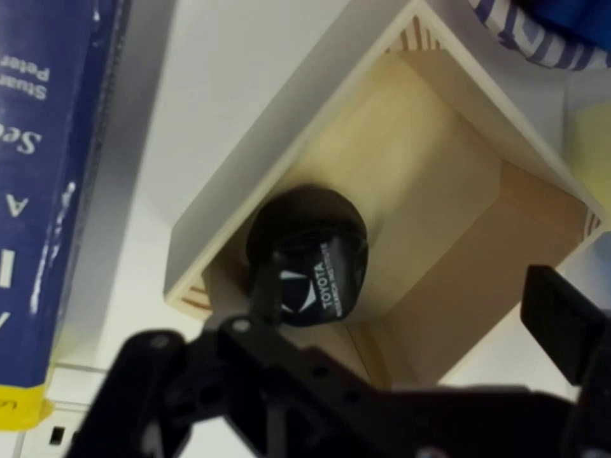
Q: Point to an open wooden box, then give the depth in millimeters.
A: (412, 139), 228 mm
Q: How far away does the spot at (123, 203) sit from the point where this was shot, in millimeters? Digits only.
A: 214
